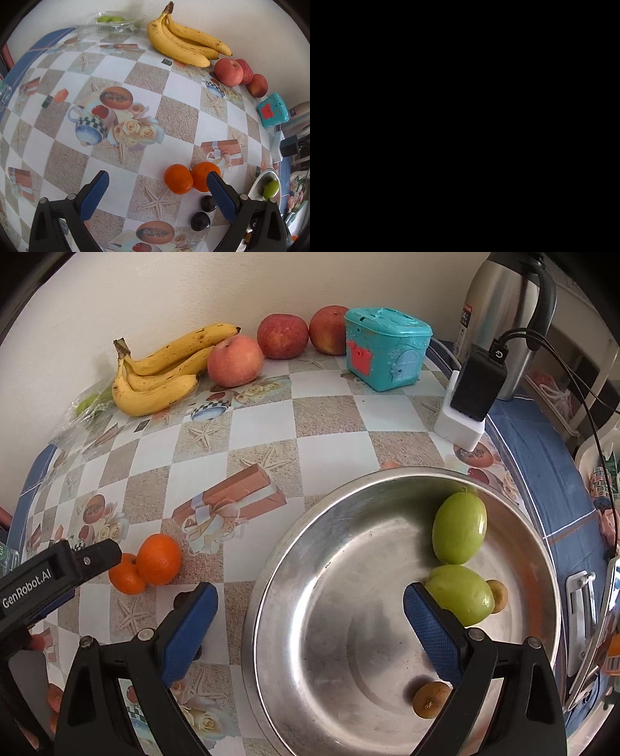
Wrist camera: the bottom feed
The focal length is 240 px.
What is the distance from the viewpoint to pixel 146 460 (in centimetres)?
21.8

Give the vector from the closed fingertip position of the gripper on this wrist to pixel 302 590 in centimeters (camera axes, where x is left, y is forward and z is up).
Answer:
(0.5, 1.8, -0.9)

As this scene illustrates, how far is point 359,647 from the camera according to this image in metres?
0.136

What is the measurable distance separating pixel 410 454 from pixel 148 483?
0.847 feet

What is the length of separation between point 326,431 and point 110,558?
203 mm

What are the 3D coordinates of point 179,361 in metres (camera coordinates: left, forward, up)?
(0.193, 0.259, 0.235)

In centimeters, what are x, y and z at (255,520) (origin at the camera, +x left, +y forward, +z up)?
(4.1, 17.9, -0.1)

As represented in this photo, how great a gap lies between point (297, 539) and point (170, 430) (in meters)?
0.218

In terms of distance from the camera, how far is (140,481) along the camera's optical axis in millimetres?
207

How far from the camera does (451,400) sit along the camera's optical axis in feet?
0.571

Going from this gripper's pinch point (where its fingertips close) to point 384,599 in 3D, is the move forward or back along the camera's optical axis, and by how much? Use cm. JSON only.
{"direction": "forward", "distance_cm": 1.9}

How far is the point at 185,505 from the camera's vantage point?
0.625ft

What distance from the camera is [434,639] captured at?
77 mm

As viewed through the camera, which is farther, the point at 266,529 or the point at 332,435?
the point at 332,435

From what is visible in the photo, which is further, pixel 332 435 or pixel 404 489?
pixel 332 435

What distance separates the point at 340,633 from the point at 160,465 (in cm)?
23.1

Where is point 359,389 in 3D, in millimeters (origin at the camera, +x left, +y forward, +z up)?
(-57, 236, 146)

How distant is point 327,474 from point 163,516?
15.3cm

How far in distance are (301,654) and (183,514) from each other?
148 mm

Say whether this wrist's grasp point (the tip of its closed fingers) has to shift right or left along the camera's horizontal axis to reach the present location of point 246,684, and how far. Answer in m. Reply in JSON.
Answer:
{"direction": "left", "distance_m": 0.035}

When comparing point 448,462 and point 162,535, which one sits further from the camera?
point 448,462

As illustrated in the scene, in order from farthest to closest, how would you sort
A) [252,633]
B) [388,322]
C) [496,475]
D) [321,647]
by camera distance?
[496,475], [388,322], [321,647], [252,633]

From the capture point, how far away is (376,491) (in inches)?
5.94

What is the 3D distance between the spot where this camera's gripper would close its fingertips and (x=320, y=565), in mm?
27

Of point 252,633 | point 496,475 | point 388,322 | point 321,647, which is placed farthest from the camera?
point 496,475

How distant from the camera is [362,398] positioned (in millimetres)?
228

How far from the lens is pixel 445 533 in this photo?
5.35 inches
